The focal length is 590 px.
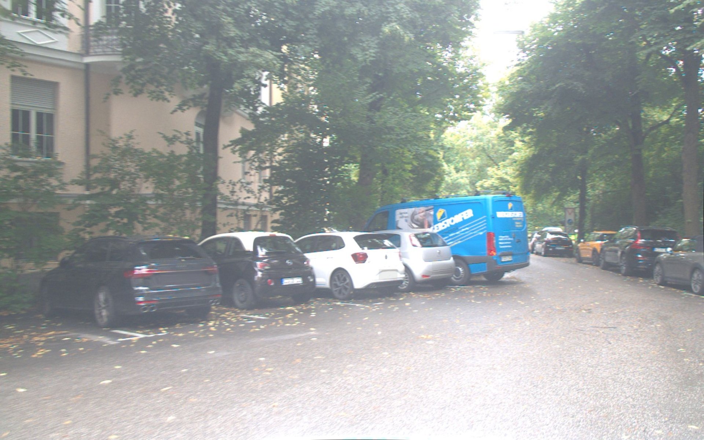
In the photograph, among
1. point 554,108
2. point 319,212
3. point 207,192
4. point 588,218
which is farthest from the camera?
point 588,218

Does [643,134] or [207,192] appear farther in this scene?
[643,134]

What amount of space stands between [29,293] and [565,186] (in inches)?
1399

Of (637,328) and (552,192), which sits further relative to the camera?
(552,192)

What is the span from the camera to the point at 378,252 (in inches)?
507

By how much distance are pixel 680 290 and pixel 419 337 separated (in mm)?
10351

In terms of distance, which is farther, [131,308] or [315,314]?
[315,314]

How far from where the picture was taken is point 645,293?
14396 mm

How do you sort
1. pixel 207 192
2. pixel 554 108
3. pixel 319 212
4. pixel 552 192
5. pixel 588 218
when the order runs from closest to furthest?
pixel 207 192
pixel 319 212
pixel 554 108
pixel 588 218
pixel 552 192

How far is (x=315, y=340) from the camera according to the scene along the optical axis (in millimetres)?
7845

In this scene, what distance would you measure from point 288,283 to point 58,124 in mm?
11307

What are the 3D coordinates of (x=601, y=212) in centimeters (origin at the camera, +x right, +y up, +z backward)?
(1427, 23, -3460)

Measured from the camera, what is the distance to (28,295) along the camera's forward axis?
1224 cm

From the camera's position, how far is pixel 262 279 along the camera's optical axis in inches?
441

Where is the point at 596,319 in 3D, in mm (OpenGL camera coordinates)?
(4021, -1656, -9957)

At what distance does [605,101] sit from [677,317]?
67.7ft

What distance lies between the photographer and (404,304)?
1183cm

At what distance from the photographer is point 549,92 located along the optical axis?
29.6m

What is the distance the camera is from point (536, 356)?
23.0 ft

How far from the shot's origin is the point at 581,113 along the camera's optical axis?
27589 millimetres

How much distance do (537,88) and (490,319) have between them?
897 inches

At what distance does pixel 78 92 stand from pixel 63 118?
36.1 inches

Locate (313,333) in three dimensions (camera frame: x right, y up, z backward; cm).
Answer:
(-63, -157, -834)
